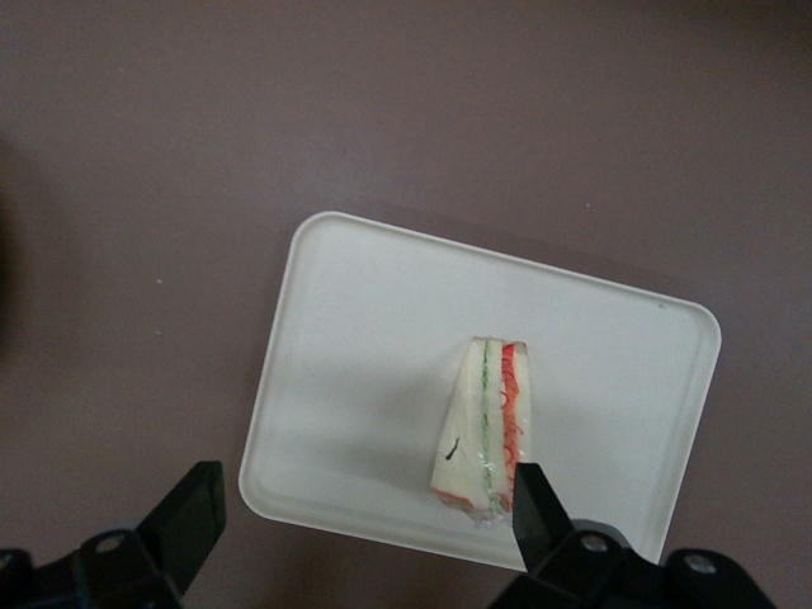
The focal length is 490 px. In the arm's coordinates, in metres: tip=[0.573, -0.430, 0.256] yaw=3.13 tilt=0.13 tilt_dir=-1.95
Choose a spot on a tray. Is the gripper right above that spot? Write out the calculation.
Tray: pixel (357, 368)
Spot straight below the gripper: (379, 358)
Error right in the picture ≈ -0.020 m
Error up in the picture ≈ -0.009 m
Picture right, in the arm's axes = (cos(yaw), sin(yaw)) = (cos(3.13), sin(3.13)) = (-1.000, 0.012)
Picture up, in the arm's axes = (-sin(yaw), cos(yaw)) = (-0.012, -1.000)
Move = error right * picture right + error up * picture up = -0.020 * (-1.000, 0.012) + (-0.009) * (-0.012, -1.000) = (0.020, 0.009) m
New position = tip + move = (0.573, -0.430) + (0.020, 0.009) = (0.593, -0.421) m
Length of the move = sqrt(0.020^2 + 0.009^2) = 0.022 m
Lined up (within 0.02 m)? 0.022 >= 0.02, so no
